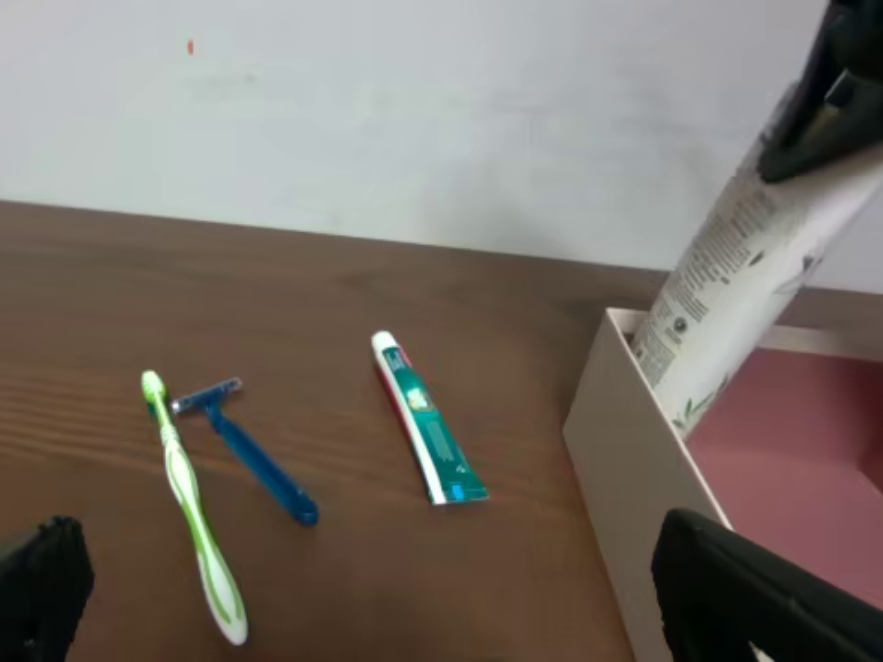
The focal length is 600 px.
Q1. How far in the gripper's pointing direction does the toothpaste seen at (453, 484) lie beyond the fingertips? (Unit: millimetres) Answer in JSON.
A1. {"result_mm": 182}

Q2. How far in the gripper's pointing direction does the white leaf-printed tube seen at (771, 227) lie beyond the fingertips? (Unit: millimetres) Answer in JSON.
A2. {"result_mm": 167}

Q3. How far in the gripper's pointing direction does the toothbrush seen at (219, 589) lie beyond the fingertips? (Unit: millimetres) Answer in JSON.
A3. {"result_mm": 109}

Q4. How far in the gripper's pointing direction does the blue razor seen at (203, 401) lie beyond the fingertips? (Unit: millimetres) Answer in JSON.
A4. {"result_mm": 241}

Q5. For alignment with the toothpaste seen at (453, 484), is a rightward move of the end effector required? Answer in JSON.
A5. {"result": true}

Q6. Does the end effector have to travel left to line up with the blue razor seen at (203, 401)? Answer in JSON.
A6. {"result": true}

